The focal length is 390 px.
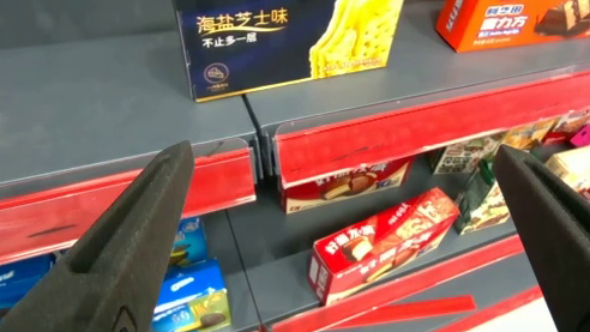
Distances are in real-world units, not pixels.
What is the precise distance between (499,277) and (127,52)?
1017 mm

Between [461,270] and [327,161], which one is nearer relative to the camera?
[327,161]

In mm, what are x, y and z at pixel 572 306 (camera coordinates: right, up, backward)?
(61, -31, -82)

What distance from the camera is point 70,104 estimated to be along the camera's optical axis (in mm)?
277

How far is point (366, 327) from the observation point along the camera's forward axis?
0.943 meters

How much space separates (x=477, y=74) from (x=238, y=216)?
487 mm

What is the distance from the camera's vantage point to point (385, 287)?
61.5 cm

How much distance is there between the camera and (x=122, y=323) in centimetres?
7.9

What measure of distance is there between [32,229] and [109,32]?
0.181 meters

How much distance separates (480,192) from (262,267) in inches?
14.97

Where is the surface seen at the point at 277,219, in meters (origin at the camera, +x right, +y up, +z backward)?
(-0.030, -0.096, -0.697)

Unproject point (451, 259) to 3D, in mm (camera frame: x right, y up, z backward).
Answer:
(261, -156, -636)

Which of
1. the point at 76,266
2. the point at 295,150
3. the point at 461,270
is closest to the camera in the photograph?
the point at 76,266

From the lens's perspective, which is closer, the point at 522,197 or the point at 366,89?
the point at 522,197

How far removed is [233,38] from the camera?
0.830ft

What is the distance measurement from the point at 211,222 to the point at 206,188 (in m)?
0.443

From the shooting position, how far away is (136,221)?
0.296ft

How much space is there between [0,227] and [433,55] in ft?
1.081

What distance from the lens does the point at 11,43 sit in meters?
0.321

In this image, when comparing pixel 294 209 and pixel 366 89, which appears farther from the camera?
pixel 294 209

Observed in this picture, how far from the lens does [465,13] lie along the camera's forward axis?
315 millimetres

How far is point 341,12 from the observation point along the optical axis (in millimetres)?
263

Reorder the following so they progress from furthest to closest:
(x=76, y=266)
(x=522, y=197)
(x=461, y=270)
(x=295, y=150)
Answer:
(x=461, y=270) → (x=295, y=150) → (x=522, y=197) → (x=76, y=266)
